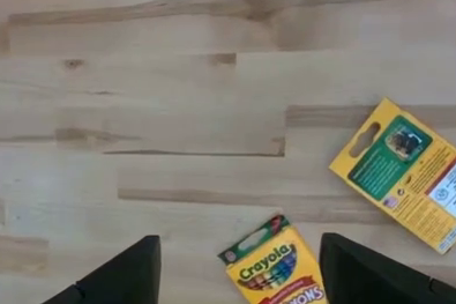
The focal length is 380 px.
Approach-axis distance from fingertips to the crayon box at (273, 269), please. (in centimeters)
around 19.1 cm
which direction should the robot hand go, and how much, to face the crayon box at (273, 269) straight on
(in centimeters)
4.0 cm right, 12.3 cm down
